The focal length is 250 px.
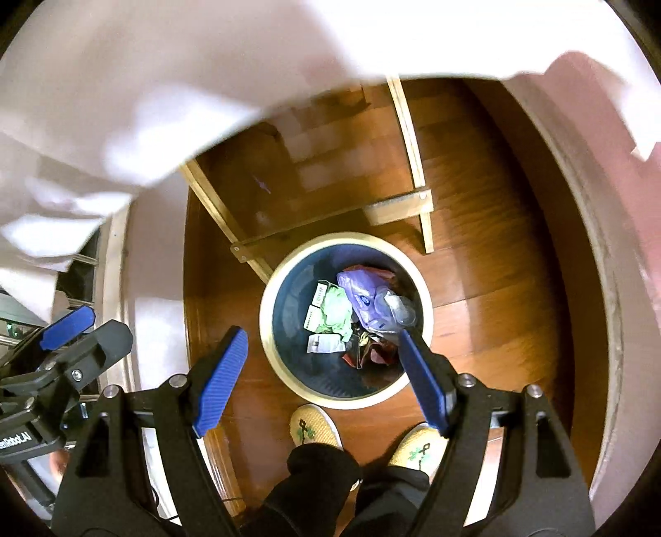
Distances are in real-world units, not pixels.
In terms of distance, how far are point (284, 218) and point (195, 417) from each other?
2.294 feet

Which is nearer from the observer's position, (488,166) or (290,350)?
(290,350)

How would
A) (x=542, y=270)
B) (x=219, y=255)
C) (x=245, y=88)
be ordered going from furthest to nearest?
(x=219, y=255), (x=542, y=270), (x=245, y=88)

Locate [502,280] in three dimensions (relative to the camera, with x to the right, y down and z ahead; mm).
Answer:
(413, 48, 487)

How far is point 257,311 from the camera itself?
0.687 m

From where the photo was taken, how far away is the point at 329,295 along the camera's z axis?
482 mm

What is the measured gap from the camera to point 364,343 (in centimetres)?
49.5

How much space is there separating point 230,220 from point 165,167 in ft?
1.483

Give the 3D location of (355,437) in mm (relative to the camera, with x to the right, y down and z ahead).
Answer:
(75, 441, 516)

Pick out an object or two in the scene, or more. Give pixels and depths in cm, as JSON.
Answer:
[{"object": "white tablecloth", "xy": [145, 83], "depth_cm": 5.0}, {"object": "crossbar", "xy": [331, 223], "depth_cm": 48.6}]

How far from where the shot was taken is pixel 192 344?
676 mm

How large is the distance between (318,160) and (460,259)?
500 millimetres

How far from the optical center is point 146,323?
549mm

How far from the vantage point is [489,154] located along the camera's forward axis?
55.3cm

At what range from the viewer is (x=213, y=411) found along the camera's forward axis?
74 mm

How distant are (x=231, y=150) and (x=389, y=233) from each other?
0.704m

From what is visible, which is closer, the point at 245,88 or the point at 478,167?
the point at 245,88

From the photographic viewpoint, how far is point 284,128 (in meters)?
0.825
